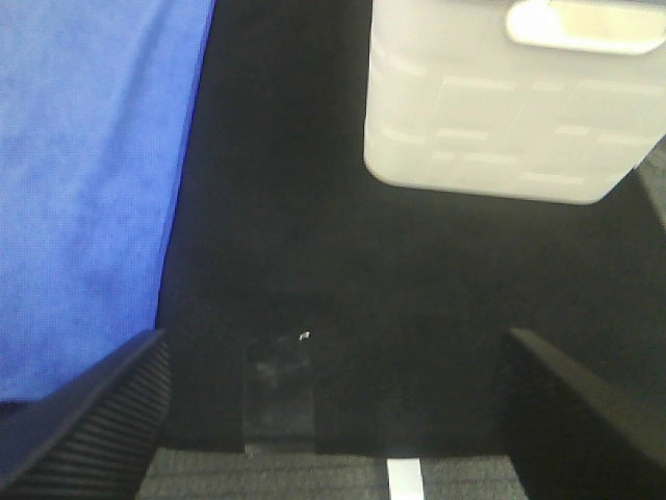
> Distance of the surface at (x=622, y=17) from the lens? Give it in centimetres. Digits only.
29.4
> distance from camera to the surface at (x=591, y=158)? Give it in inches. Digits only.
16.2
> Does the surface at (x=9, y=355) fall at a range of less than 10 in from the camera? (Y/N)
N
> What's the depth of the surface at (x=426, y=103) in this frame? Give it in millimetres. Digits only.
371
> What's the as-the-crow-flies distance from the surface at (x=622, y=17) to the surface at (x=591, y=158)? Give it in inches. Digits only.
5.5
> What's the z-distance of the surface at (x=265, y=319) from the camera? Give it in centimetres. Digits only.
37.8
